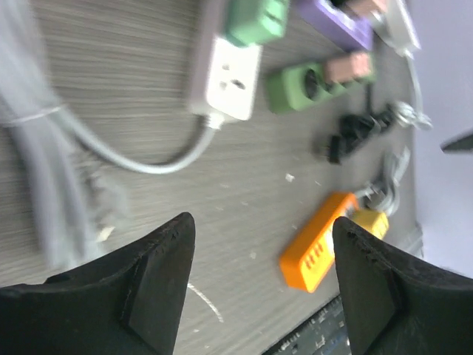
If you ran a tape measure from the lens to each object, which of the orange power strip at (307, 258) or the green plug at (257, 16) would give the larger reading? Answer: The orange power strip
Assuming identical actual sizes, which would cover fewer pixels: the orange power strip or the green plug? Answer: The orange power strip
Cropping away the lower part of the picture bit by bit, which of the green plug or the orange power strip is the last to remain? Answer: The green plug
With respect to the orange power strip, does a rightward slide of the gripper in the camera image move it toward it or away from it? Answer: Toward it
